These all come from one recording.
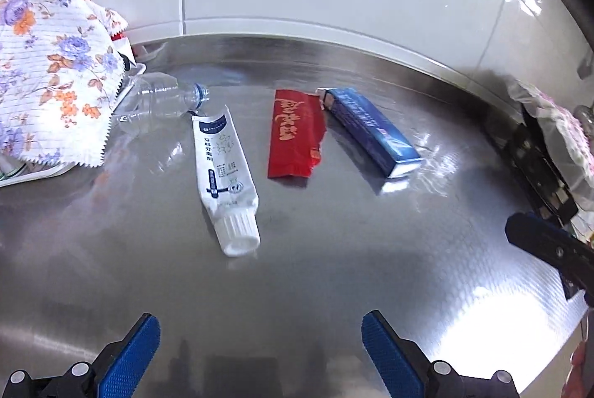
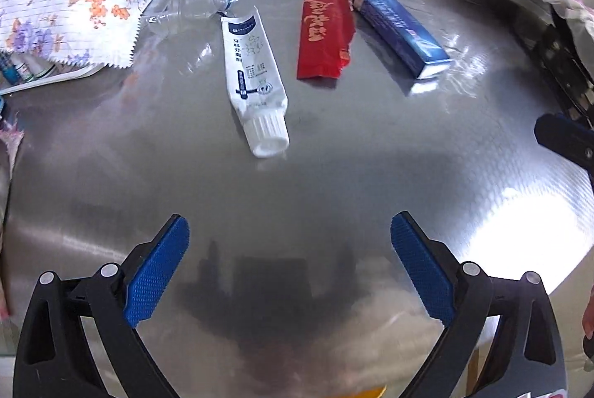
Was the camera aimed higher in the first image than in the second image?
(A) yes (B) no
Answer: A
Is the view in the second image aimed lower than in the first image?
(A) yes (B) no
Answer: A
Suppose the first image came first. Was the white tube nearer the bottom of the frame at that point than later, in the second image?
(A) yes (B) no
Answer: A
